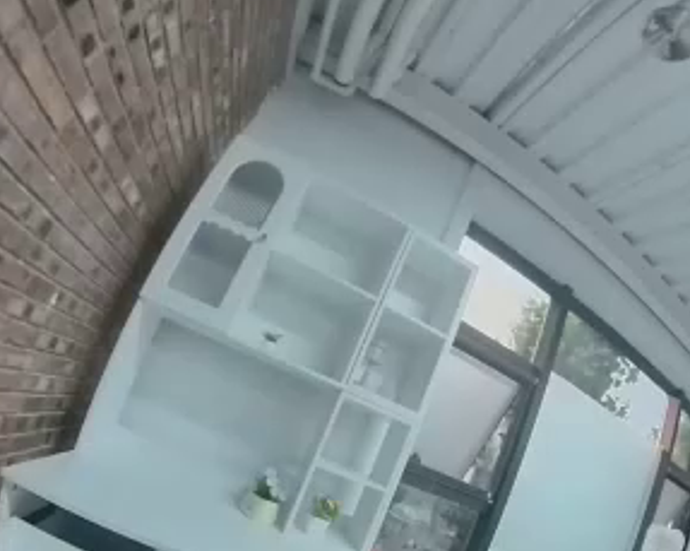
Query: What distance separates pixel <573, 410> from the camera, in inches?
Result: Somewhere near 81.0 in.
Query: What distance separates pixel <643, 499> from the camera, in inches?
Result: Somewhere near 80.2 in.
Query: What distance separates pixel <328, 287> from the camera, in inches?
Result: Somewhere near 51.4 in.
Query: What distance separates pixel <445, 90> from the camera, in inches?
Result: Somewhere near 77.7 in.
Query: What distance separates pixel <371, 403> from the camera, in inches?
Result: Somewhere near 43.6 in.
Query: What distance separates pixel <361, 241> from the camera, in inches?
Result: Somewhere near 61.3 in.
